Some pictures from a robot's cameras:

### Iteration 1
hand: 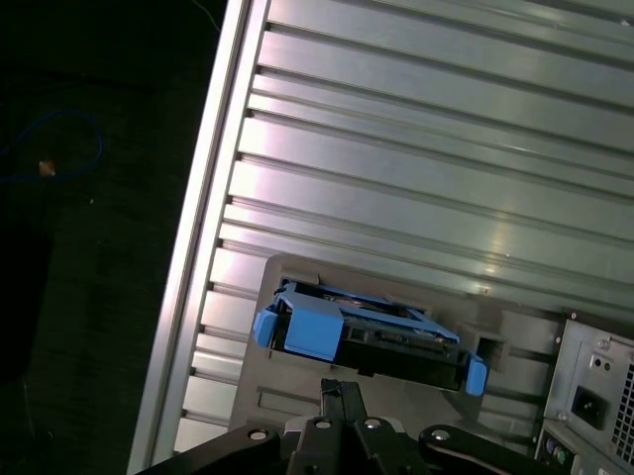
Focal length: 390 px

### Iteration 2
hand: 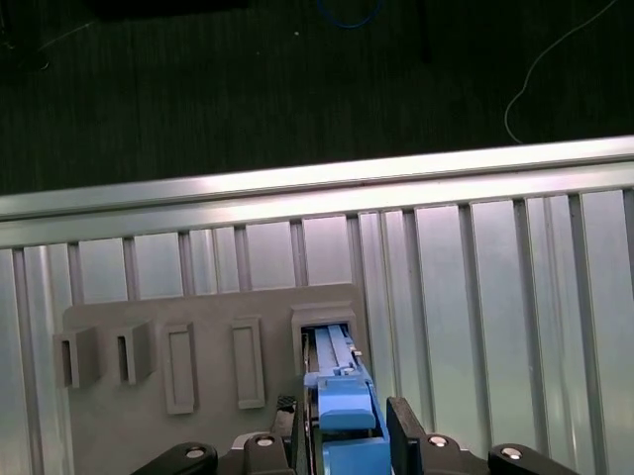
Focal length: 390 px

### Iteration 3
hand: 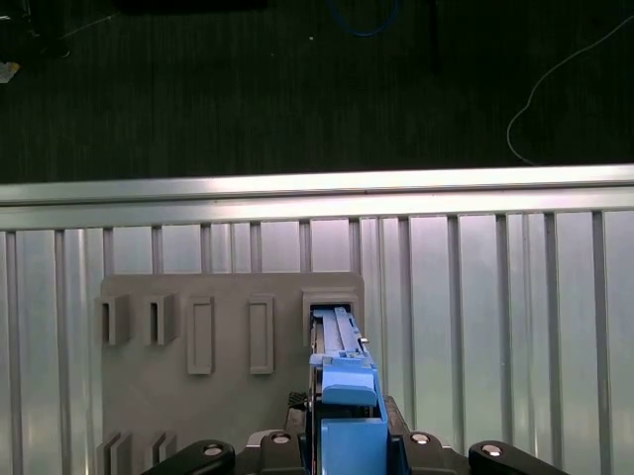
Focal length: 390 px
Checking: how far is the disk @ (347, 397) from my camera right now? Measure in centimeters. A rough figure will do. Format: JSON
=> {"result_cm": 13}
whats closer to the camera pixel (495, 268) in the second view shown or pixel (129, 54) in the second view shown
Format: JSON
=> {"result": "pixel (495, 268) in the second view shown"}
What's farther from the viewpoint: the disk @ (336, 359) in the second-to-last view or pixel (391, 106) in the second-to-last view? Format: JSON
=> {"result": "pixel (391, 106) in the second-to-last view"}
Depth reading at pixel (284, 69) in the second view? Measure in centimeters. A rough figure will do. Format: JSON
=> {"result_cm": 109}
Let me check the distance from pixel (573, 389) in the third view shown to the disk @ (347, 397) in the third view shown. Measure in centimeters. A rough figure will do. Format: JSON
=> {"result_cm": 28}
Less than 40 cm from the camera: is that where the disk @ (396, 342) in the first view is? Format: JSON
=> {"result": true}
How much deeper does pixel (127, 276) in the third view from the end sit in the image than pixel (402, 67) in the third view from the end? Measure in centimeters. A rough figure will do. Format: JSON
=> {"result_cm": 81}
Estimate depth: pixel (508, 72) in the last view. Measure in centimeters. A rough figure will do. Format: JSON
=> {"result_cm": 113}
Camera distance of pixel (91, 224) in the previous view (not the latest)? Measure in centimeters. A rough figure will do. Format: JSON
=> {"result_cm": 27}
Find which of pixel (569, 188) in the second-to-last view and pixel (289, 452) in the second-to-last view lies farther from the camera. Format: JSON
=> {"result": "pixel (569, 188) in the second-to-last view"}
